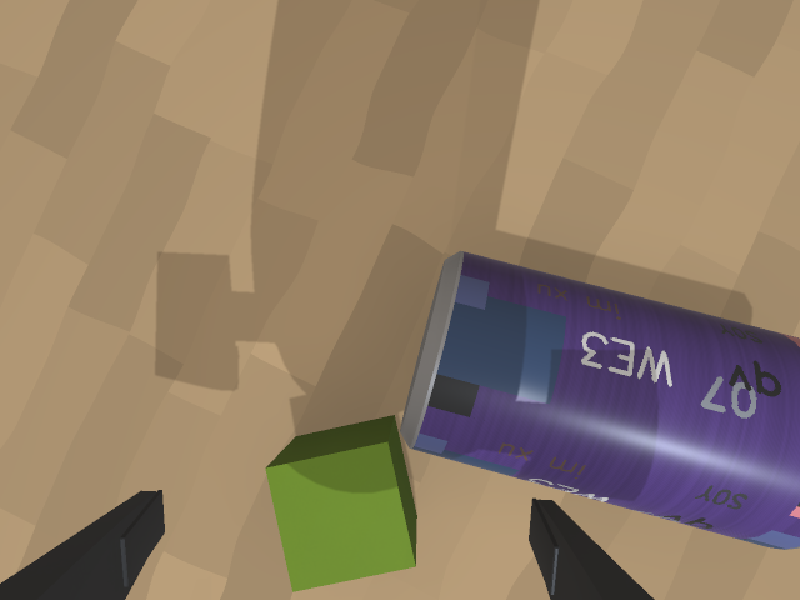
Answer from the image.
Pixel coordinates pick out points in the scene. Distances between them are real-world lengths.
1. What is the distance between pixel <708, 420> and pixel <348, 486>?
10.5 cm
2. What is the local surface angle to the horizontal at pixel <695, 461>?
17 deg
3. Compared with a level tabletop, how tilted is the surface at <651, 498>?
45 deg
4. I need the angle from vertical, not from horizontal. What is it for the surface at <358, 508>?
90 deg
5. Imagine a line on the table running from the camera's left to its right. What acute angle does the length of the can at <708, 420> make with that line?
15 deg
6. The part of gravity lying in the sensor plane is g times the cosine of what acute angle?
87 deg
